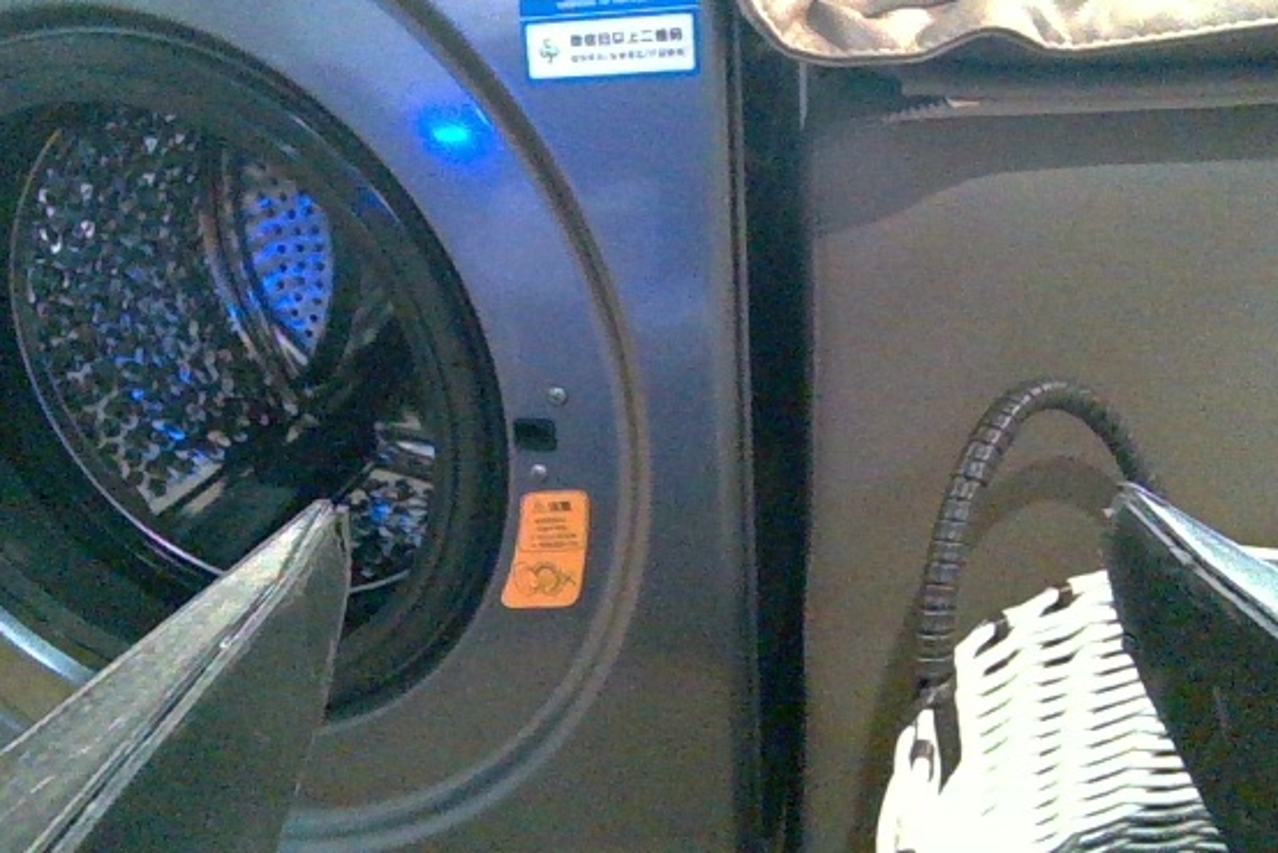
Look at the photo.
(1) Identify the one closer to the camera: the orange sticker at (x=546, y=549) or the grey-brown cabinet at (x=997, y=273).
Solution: grey-brown cabinet
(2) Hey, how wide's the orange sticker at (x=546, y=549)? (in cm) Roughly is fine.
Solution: 3
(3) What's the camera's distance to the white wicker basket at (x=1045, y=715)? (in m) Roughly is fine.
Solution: 0.33
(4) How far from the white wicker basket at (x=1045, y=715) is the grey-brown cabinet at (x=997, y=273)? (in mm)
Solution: 159
